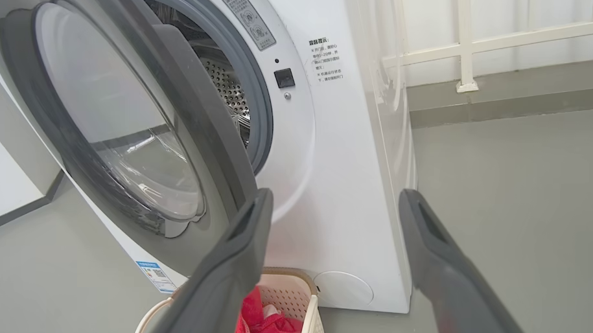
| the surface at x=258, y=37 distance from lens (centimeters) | 34.8 |
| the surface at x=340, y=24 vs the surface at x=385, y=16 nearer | surface at x=340, y=24 |
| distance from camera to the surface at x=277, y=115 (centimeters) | 39.7 |
